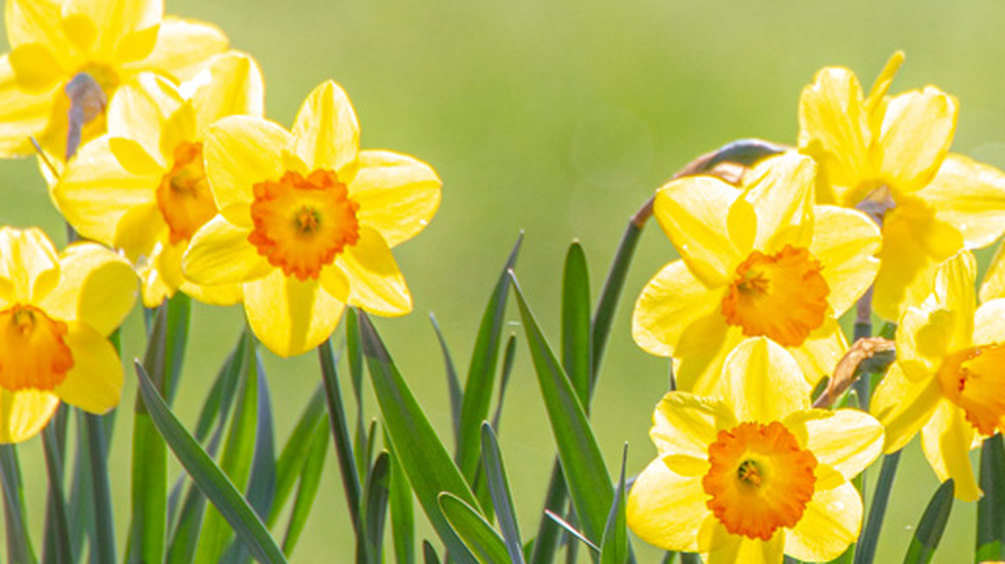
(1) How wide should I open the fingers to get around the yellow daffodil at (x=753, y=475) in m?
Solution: That'd be about 0.06 m.
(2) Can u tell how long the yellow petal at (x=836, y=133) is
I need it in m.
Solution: I make the yellow petal at (x=836, y=133) about 0.04 m.
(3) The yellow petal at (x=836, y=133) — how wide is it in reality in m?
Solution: I'd say 0.02 m.
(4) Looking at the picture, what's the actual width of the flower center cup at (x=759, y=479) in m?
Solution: About 0.03 m, judging by the image.
